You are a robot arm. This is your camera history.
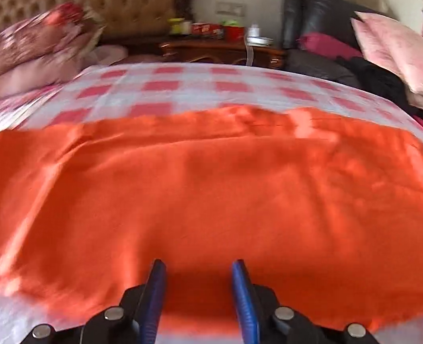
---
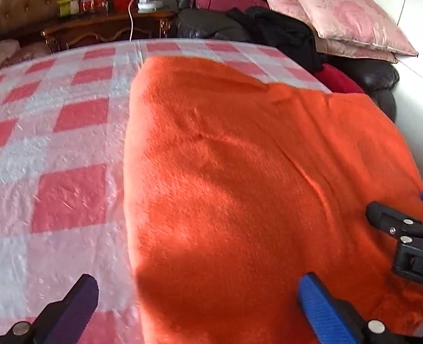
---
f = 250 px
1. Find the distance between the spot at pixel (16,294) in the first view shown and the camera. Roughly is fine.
10 centimeters
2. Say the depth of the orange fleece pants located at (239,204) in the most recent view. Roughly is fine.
13 centimeters
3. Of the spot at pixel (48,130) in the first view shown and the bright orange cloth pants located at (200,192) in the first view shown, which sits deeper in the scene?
the spot at pixel (48,130) in the first view shown
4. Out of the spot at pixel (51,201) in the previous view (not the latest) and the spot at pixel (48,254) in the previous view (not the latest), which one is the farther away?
the spot at pixel (51,201) in the previous view (not the latest)
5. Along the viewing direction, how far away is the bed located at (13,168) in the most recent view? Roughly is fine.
16 centimeters
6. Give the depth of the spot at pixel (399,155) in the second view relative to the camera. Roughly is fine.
19 centimeters
